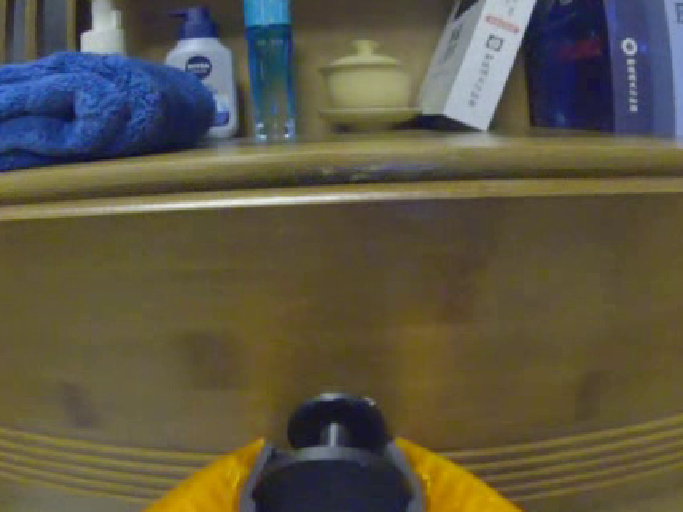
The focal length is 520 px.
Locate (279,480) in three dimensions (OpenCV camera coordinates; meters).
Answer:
(-0.015, 0.065, 0.120)

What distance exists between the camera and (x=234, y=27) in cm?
46.1

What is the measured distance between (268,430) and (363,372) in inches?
1.52

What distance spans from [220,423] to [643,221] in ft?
0.505

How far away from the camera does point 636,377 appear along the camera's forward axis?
159 millimetres

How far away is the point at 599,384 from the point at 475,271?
0.225 ft

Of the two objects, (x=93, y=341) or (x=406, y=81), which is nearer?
(x=93, y=341)

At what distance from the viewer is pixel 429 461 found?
0.139m

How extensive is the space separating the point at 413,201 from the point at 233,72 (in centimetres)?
34.5

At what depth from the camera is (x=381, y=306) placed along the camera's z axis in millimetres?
148

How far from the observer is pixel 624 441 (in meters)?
0.164

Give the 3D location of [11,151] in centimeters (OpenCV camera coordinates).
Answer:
(-15.8, -5.7, 21.0)

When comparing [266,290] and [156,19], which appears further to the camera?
[156,19]

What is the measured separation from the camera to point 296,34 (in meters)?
0.464

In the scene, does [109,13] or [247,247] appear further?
[109,13]

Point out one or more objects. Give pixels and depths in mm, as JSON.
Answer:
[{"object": "countertop", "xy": [320, 164], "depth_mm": 148}, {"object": "drawer", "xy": [193, 326], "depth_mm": 148}]

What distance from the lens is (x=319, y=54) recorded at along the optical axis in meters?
0.471

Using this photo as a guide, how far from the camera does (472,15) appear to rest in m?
0.335
